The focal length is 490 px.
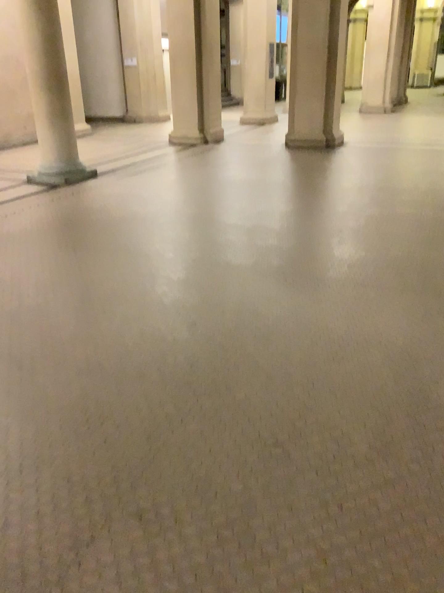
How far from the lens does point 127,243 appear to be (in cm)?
466

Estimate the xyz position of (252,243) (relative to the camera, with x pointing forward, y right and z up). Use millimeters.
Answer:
(4582, 289, 436)

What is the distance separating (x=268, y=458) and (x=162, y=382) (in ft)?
2.44

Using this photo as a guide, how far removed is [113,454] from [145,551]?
1.65ft

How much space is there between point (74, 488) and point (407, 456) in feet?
4.34

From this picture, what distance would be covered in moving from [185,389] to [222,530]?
2.80 feet

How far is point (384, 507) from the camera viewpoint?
1.76 metres

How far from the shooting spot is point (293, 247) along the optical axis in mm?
4441

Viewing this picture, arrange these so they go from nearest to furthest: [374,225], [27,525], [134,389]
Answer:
1. [27,525]
2. [134,389]
3. [374,225]

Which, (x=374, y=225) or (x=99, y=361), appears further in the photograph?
(x=374, y=225)

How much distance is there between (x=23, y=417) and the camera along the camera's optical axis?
90.1 inches

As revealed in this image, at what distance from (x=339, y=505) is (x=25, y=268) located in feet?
10.7

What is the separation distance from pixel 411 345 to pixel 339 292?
0.82 metres

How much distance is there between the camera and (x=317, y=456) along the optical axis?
2.00m

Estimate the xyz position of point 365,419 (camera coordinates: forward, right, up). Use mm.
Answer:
(2207, 648, -580)

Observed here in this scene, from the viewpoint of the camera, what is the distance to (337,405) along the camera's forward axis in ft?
7.56

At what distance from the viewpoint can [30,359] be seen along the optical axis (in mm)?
2764

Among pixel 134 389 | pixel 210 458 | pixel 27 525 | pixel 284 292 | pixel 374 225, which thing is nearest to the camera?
pixel 27 525

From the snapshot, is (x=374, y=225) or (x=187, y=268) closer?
(x=187, y=268)

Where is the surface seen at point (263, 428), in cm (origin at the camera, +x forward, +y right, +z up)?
(217, 19, -61)

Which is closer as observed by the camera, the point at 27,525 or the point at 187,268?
the point at 27,525

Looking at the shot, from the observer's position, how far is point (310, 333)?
9.66ft

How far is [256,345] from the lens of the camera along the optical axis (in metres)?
2.83
